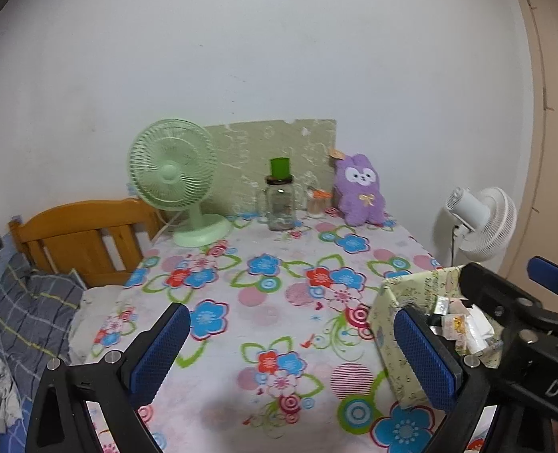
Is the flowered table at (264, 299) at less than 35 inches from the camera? yes
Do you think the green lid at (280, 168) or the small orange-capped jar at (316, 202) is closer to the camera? the green lid
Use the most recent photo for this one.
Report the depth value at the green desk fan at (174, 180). roughly 18.9 inches
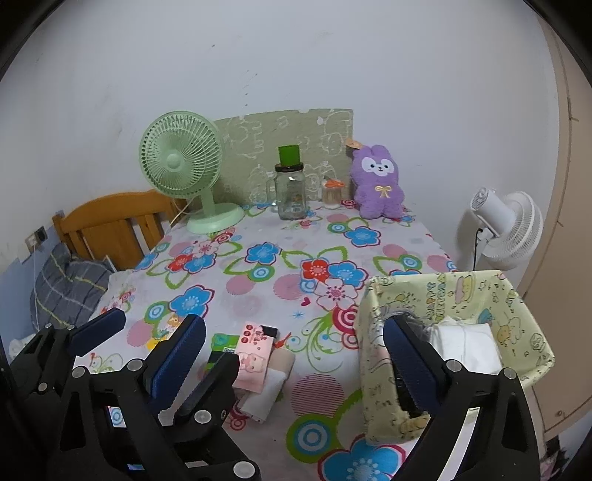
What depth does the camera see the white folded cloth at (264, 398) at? roughly 7.9 inches
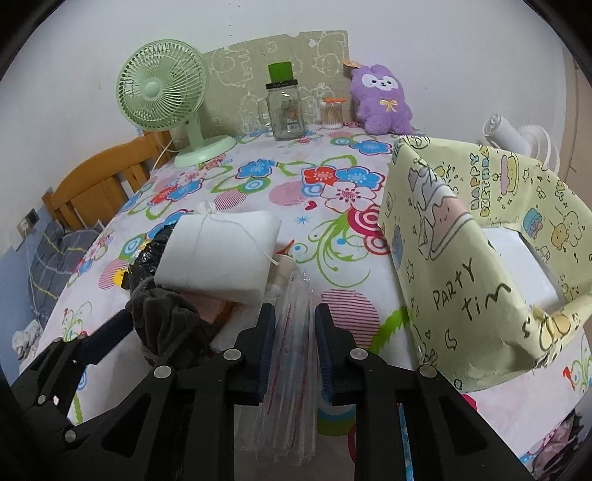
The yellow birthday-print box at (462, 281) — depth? roughly 2.7 inches
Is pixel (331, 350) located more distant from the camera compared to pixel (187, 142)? no
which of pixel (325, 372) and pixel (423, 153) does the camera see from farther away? pixel (423, 153)
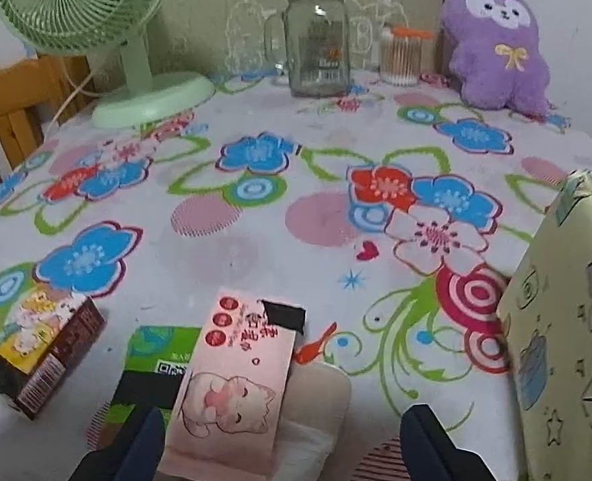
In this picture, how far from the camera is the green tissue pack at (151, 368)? roughly 6.5 inches
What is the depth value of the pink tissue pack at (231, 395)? roughly 5.7 inches
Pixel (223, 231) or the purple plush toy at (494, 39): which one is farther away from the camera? the purple plush toy at (494, 39)
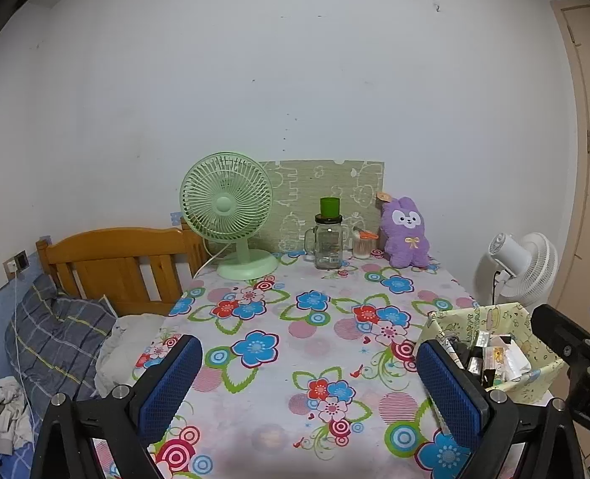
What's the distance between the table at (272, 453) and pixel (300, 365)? roughly 6.2 inches
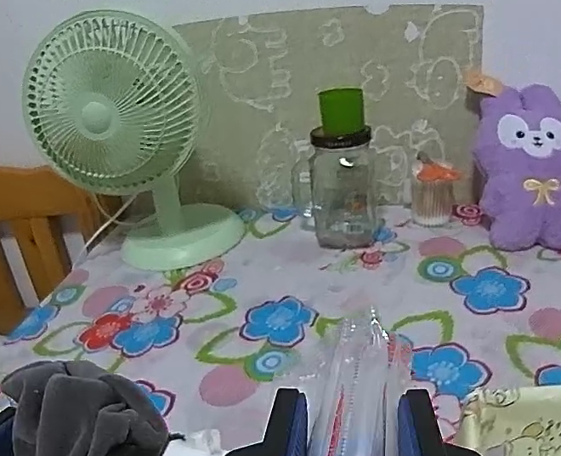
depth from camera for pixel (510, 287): roughly 19.6 inches
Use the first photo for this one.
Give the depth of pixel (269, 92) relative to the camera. roughly 24.4 inches
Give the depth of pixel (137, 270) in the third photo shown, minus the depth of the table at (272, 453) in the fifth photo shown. -2.5 inches
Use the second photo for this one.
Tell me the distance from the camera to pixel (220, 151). roughly 17.3 inches
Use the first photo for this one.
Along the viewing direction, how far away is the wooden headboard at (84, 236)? roughly 28.1 inches
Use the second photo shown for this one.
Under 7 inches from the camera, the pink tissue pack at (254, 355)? no
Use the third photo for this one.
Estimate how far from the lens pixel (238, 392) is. roughly 2.5 inches
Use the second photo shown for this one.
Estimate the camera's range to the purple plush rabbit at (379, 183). roughly 20.6 inches
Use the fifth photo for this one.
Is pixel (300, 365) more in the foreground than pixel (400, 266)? yes
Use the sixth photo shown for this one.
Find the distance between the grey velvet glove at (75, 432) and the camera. roughly 4.9 inches
